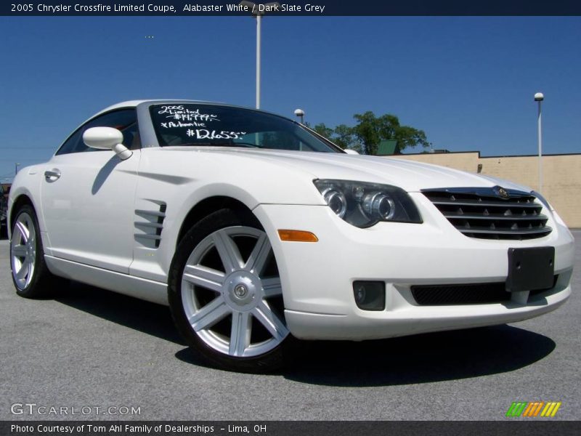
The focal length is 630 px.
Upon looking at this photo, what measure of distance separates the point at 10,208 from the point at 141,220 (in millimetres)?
2390

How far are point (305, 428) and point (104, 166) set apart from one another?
2443mm

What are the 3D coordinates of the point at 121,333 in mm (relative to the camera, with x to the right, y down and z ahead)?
(-1034, 710, 3875)

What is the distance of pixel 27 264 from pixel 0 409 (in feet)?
9.17

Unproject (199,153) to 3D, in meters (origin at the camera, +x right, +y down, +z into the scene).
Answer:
(-0.49, -0.34, 3.39)

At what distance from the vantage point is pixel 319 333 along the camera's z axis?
107 inches

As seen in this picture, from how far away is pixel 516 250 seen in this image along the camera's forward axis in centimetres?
290

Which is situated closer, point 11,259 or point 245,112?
point 245,112

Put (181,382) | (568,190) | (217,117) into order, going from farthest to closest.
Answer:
(568,190) → (217,117) → (181,382)

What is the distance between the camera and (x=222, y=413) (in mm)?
2457

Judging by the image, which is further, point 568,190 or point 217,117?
point 568,190

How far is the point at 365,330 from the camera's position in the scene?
2697 mm

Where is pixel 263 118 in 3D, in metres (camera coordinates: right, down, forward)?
(-0.19, -0.73, 4.62)

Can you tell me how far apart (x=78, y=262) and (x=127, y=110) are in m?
1.10

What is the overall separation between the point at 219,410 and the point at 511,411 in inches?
45.4

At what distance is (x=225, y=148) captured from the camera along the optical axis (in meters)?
3.77

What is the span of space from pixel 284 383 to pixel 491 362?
1128 millimetres

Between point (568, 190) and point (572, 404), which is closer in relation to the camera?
point (572, 404)

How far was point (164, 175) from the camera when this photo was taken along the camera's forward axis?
352 cm

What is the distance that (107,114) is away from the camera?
477cm

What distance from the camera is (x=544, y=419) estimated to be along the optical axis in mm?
2420

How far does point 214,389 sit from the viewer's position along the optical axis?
9.07 ft

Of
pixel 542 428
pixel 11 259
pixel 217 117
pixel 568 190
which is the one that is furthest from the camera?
pixel 568 190
